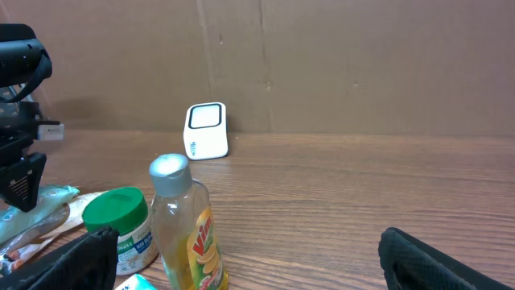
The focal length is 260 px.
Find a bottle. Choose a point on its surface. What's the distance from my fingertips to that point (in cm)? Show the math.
Where the fingertips would meet: at (254, 239), depth ≈ 9.5 cm
Bottle: at (183, 224), depth ≈ 21.3 cm
Forward = object depth - fingertip depth = 21.3 - 9.5 = 11.8 cm
Right of the fingertips ≈ -5.9 cm
Down from the fingertips ≈ 3.1 cm
Distance = √(forward² + right² + down²) = √(11.8² + (-5.9)² + 3.1²) = 13.6 cm
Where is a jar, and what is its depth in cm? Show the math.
Position in the image: (117, 209)
Opposite edges: (105, 193), (142, 268)
Span in the image = √((142 - 105)² + (268 - 193)²) = 84 px
Real span ≈ 10.0 cm
Distance from the camera = focal length · real span / span in the image = 260 · 10.0 / 84 = 31.0 cm
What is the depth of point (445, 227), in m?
0.325
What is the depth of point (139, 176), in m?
0.520
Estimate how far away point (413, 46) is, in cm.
49.3
